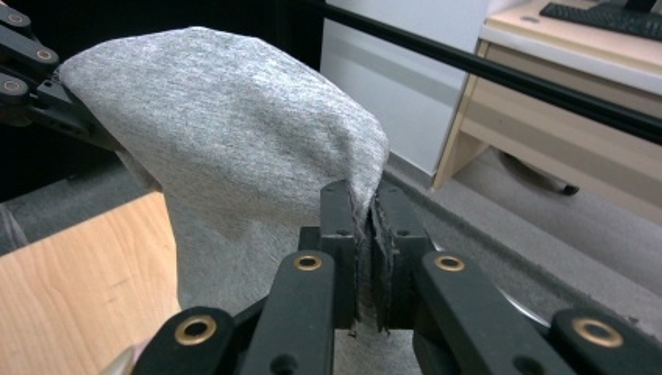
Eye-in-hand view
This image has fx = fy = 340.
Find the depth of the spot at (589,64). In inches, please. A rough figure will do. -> Around 36 in.
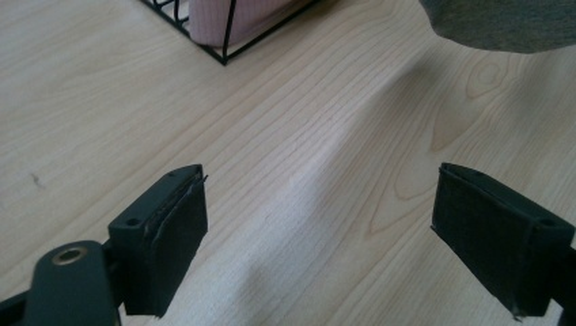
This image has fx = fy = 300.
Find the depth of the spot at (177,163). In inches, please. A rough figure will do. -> Around 7 in.
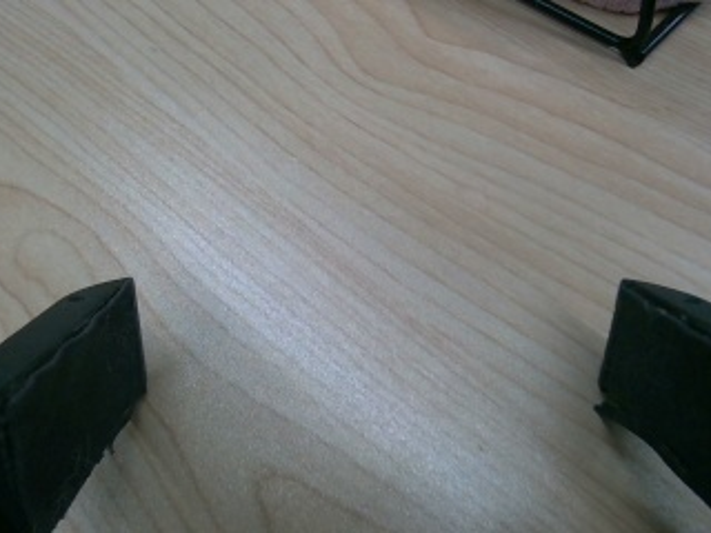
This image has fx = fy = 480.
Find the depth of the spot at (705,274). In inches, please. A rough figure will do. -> Around 4 in.
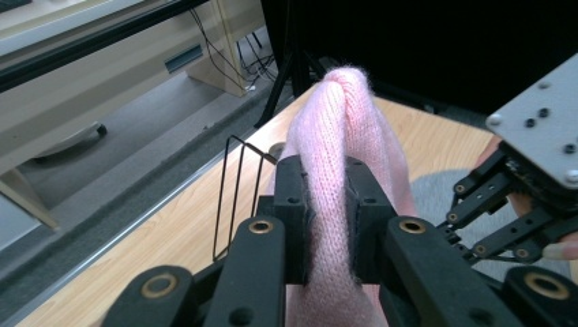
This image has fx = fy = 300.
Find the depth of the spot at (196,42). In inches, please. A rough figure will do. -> Around 58 in.
